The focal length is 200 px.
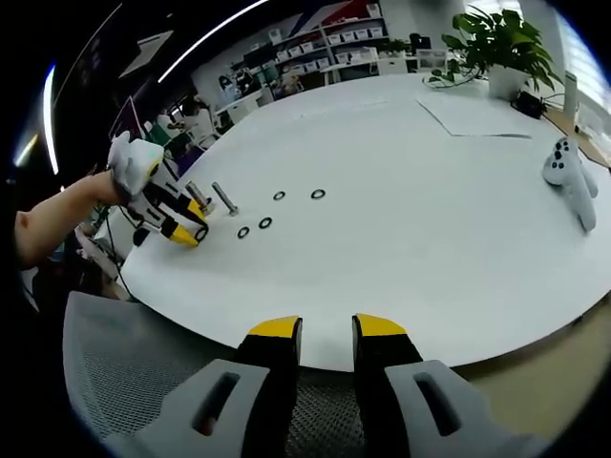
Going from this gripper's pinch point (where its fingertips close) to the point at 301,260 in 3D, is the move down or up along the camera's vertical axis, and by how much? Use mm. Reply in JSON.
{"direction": "up", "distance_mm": 23}

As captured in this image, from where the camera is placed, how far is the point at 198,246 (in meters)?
0.281

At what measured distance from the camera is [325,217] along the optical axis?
0.230 m

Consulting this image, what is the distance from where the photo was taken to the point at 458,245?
15.0 centimetres

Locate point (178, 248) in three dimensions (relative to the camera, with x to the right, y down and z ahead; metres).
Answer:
(-0.253, 0.037, 0.302)

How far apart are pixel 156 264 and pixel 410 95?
77.6 cm

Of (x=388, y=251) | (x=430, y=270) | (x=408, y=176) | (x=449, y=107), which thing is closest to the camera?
(x=430, y=270)

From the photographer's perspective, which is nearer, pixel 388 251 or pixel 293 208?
pixel 388 251

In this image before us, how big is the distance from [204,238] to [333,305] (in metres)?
0.240

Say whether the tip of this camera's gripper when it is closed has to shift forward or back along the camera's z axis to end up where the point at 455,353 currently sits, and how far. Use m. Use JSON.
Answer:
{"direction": "back", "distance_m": 0.032}

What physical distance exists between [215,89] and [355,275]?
5.864 metres

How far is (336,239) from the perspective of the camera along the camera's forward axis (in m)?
0.204

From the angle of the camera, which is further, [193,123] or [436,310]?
[193,123]

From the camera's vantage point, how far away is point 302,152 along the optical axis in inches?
14.48

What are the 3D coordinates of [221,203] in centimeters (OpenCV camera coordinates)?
(-17.9, -4.6, 34.4)

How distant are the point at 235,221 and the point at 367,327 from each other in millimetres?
254

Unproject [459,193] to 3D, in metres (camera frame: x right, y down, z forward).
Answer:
(0.164, -0.041, 0.187)

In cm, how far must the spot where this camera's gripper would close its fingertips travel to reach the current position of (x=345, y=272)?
5.2

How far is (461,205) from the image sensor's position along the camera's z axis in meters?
0.175

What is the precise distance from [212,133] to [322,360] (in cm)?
275.2

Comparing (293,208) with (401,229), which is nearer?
(401,229)

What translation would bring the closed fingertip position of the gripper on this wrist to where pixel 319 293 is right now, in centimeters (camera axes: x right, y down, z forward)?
(-0.9, 0.2, 4.2)

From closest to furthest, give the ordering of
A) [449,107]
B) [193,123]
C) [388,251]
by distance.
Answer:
[388,251] → [449,107] → [193,123]

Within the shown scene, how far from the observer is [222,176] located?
44.0cm

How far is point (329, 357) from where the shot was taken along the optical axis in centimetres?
12.9

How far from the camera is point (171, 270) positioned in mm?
267

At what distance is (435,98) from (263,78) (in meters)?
4.413
